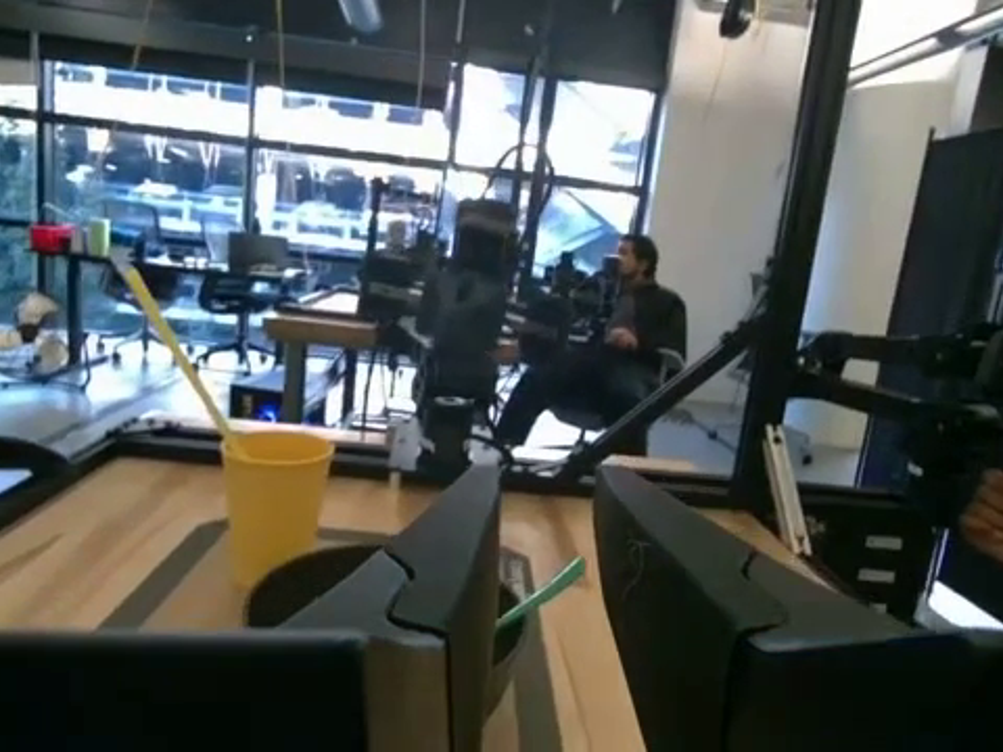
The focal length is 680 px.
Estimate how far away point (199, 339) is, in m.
4.30
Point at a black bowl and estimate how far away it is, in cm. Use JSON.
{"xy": [310, 573], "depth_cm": 41.2}
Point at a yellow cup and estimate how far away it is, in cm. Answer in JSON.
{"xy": [278, 477], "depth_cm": 47.9}
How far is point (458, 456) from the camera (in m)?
0.78
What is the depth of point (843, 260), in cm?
366.9
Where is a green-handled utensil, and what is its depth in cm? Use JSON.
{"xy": [519, 613], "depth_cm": 37.3}
